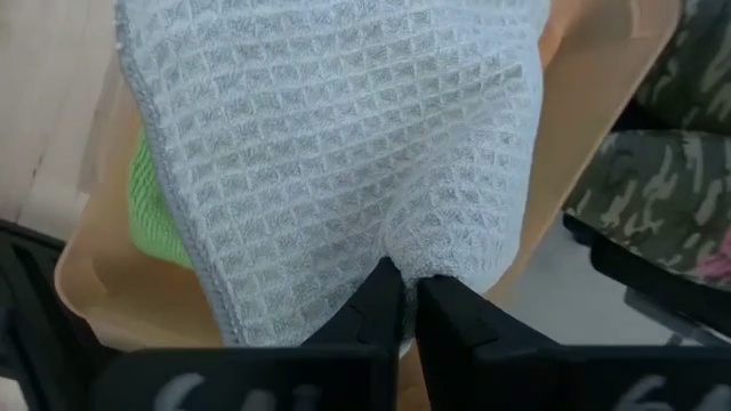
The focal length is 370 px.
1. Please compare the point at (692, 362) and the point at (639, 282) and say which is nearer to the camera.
the point at (692, 362)
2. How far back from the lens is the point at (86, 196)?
204mm
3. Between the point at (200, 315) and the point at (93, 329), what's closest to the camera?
the point at (93, 329)
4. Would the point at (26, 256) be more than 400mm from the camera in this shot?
no
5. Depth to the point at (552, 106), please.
216mm
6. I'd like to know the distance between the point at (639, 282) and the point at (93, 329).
716mm
